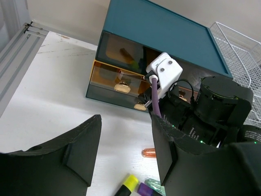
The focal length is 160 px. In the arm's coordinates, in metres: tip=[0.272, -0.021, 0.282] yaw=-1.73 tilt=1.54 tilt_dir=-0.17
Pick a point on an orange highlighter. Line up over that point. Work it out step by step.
Orange highlighter: pixel (149, 153)
Where the gripper would land: (84, 178)
Error right in the image: about 0.161 m
Error up in the image: about 0.074 m
Image right, in the arm's axes = (cos(yaw), sin(yaw)) = (cos(-1.73), sin(-1.73)) = (-0.159, -0.987)
Image up, in the arm's axes = (-sin(yaw), cos(yaw)) = (0.987, -0.159)
Move = error right * image right + error up * image up = 0.161 * (-0.159, -0.987) + 0.074 * (0.987, -0.159) = (0.047, -0.171) m
New position = tip + move = (0.272, -0.021) + (0.047, -0.171) = (0.319, -0.192) m
Distance to move = sqrt(0.047^2 + (-0.171)^2) = 0.177 m
Already lined up (within 0.02 m)? 0.177 >= 0.02, so no
